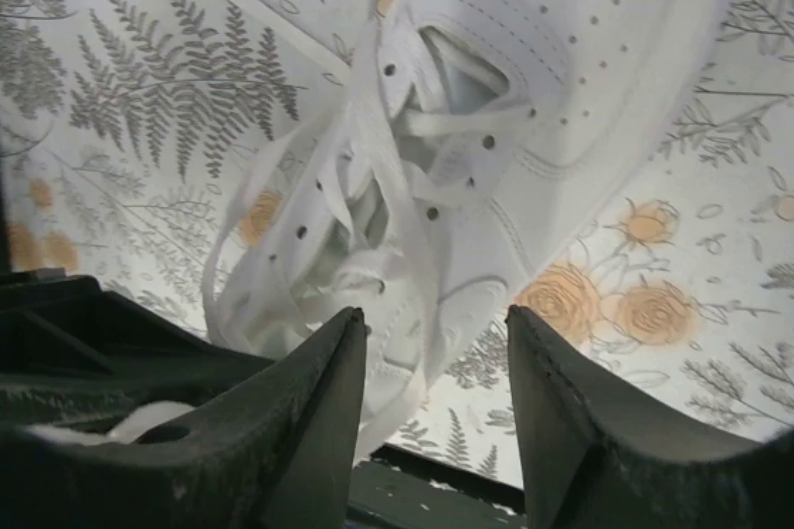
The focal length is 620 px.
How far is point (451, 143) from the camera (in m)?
0.173
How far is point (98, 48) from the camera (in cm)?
31.3
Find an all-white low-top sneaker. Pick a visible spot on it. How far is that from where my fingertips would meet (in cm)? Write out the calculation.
Where the fingertips would meet: at (435, 318), depth ≈ 14.9 cm
All-white low-top sneaker: at (530, 58), depth ≈ 16.4 cm
Forward = object depth − fingertip depth = 16.4 − 14.9 = 1.5 cm
Right of the fingertips ≈ 2.6 cm
Down from the fingertips ≈ -6.7 cm
Total distance = √(forward² + right² + down²) = √(1.5² + 2.6² + (-6.7)²) = 7.3 cm
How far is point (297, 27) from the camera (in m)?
0.263
